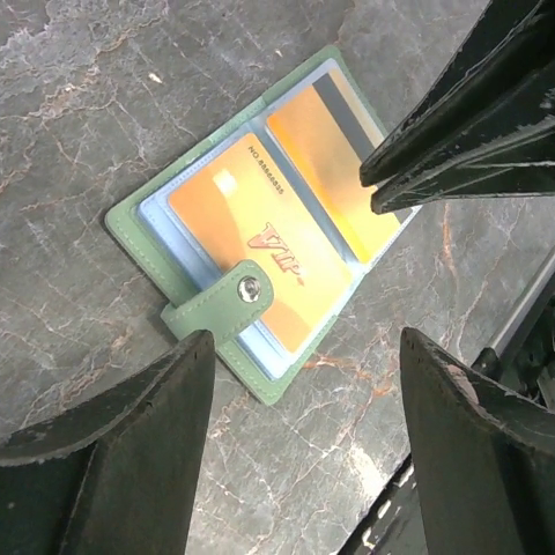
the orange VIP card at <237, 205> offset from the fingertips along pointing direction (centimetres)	7.8
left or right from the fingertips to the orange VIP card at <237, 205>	left
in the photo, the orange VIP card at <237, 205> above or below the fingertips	above
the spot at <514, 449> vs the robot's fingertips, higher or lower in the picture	lower
